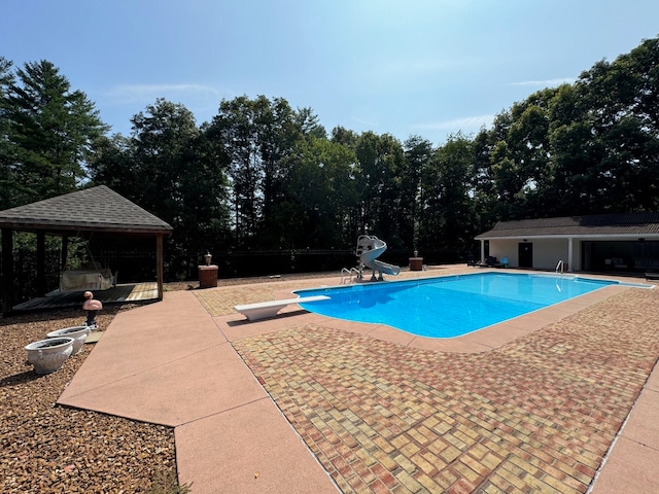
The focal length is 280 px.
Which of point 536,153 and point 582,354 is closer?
point 582,354

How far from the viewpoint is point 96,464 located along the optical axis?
2.01 m

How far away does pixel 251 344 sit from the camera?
4.50 m

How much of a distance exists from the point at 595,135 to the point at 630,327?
24.2 m

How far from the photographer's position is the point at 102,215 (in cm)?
766

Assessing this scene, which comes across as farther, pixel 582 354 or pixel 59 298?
pixel 59 298

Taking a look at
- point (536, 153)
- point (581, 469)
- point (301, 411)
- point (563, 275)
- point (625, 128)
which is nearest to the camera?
point (581, 469)

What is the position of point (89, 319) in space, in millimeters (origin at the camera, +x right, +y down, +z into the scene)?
(-4549, 1373, 5320)

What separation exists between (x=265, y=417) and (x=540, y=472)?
2092mm

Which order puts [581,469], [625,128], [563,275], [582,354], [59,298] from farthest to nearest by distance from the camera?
1. [625,128]
2. [563,275]
3. [59,298]
4. [582,354]
5. [581,469]

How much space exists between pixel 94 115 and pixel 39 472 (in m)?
24.8

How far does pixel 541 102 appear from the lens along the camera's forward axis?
90.7 ft

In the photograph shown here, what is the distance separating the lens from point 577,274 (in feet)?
49.2

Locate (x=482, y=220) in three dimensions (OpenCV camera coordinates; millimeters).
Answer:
(14452, -2482, 26578)

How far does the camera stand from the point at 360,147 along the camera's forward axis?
80.2 ft

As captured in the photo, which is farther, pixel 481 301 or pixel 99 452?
pixel 481 301

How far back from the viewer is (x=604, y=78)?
20797 millimetres

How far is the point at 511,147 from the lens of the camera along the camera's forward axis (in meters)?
26.3

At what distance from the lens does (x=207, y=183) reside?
686 inches

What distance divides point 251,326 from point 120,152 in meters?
17.5

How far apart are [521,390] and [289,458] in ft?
8.19

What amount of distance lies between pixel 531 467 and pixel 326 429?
1466mm

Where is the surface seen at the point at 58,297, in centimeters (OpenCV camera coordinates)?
(-801, 151, 830)
